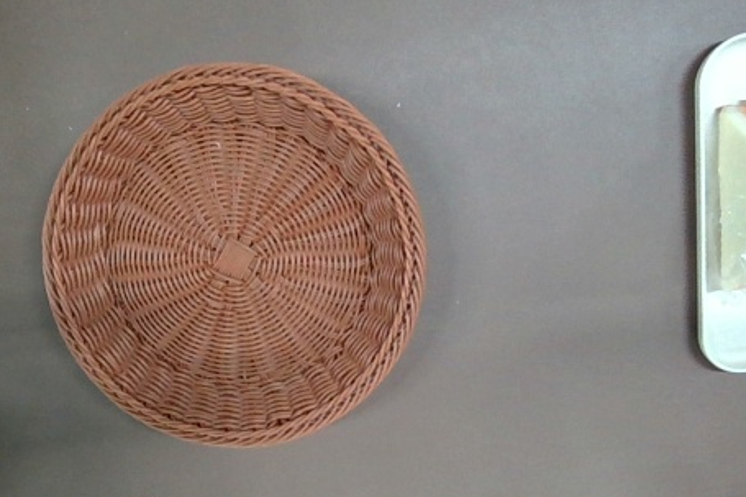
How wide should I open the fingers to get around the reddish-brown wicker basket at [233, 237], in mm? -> The width of the reddish-brown wicker basket at [233, 237] is 288 mm.
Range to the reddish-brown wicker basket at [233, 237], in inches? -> From the viewpoint of this photo, the reddish-brown wicker basket at [233, 237] is 20.3 in away.
